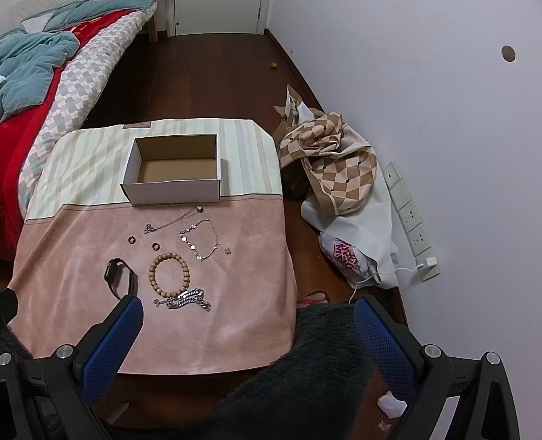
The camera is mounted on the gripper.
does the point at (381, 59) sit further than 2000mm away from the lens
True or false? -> False
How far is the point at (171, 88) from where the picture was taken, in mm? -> About 1344mm
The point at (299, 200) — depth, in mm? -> About 1052mm
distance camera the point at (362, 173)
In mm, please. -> About 845mm
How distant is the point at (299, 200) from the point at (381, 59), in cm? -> About 69.6cm
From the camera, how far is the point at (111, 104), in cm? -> About 119.7cm
